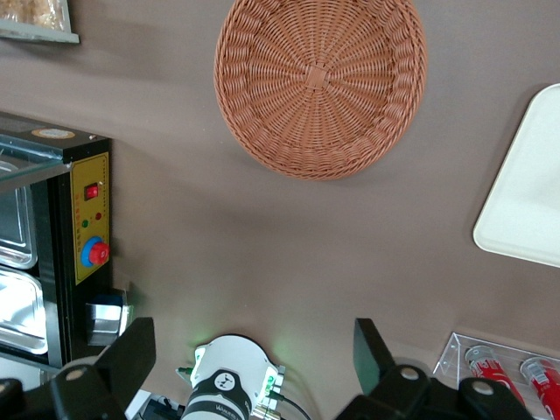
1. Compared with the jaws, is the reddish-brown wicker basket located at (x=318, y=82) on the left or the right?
Right
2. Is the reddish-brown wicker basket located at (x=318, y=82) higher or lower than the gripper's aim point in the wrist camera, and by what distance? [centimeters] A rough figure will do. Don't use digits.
Nineteen centimetres up
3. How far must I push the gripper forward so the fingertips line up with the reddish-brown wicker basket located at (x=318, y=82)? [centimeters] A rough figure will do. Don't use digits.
Thirty-eight centimetres
